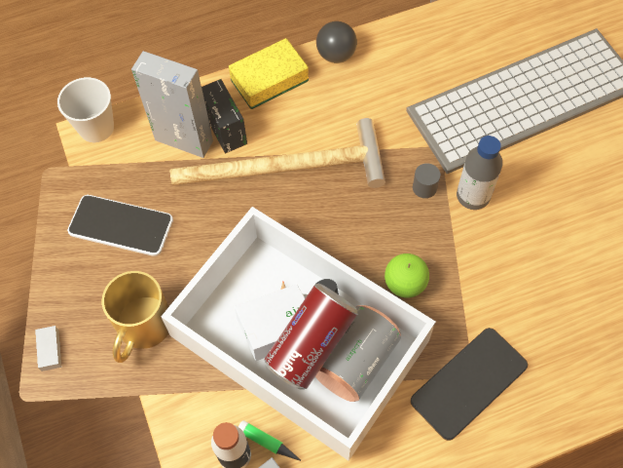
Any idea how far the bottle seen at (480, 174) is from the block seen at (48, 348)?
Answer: 0.64 m
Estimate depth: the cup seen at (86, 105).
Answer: 1.32 m
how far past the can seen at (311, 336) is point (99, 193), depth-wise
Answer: 0.25 m
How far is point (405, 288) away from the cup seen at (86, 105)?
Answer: 0.58 m
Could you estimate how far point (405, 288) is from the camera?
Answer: 1.15 m
